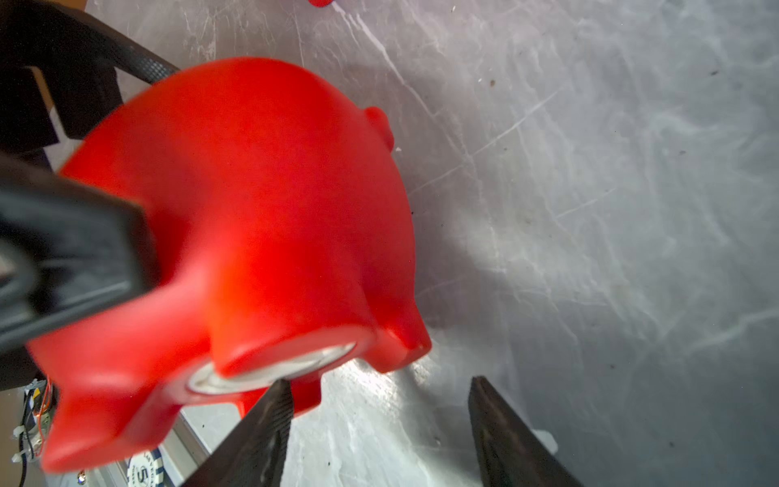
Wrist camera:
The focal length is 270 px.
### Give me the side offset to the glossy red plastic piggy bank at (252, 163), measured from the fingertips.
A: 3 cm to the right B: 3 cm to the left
B

